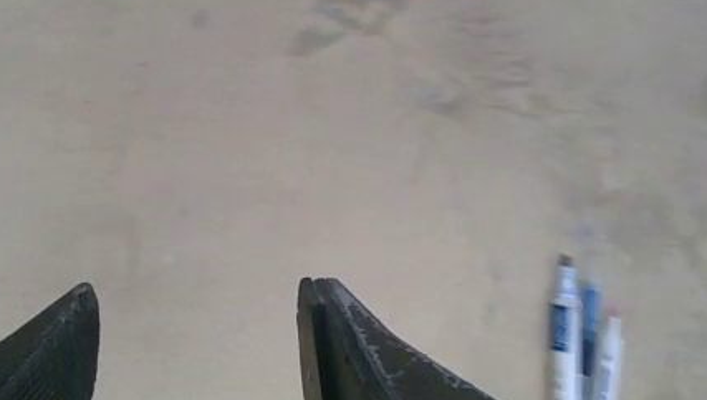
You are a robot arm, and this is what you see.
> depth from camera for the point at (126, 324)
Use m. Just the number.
0.292
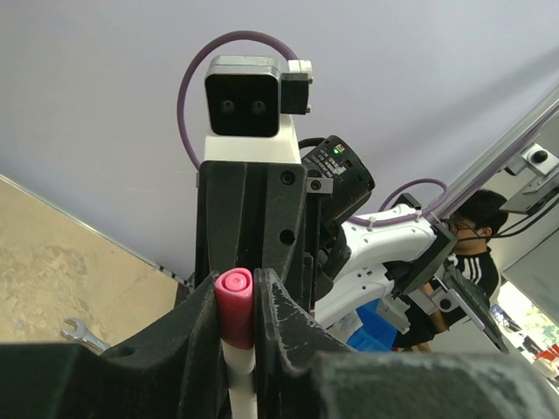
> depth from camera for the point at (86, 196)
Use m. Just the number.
0.700
